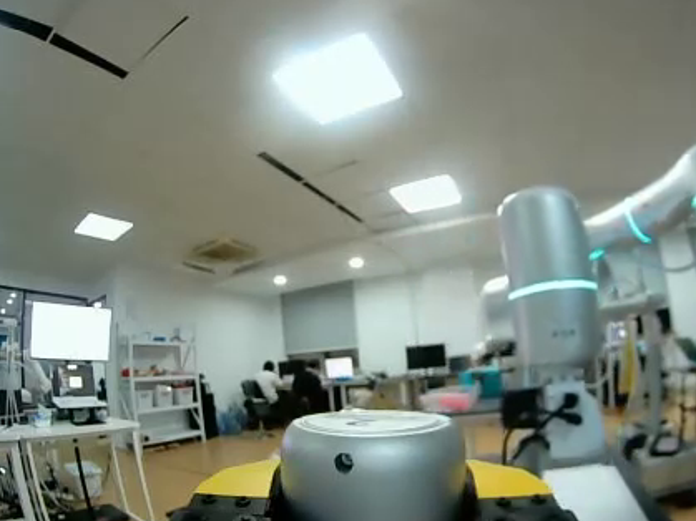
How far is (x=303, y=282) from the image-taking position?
582.5 cm

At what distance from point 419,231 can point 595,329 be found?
13.184ft

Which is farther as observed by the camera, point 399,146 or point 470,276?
point 470,276

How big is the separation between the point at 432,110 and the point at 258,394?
196.09 inches

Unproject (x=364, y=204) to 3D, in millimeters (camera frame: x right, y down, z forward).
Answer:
(168, -587, 3674)

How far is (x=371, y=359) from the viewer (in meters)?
5.307

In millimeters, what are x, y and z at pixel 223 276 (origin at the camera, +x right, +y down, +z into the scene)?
(-2000, 208, 5416)

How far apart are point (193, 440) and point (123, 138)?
4.100 m

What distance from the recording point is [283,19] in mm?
1500

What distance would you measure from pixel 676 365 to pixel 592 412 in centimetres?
245.5

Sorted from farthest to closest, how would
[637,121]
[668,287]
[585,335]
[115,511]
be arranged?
1. [668,287]
2. [637,121]
3. [115,511]
4. [585,335]

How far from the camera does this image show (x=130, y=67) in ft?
5.054

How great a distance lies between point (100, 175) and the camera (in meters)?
2.425

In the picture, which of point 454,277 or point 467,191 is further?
point 454,277

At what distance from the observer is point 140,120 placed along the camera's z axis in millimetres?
1997

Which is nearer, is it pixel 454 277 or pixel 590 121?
pixel 590 121

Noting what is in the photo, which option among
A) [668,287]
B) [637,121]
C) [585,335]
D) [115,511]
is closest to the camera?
[585,335]

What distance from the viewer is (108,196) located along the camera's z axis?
2.771m

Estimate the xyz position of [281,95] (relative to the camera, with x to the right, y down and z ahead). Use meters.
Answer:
(-0.438, -1.071, 2.066)

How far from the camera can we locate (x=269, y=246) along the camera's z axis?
4.527 meters

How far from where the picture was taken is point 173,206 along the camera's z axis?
10.469 ft

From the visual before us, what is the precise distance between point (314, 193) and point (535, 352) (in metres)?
3.168

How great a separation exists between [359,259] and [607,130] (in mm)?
3650
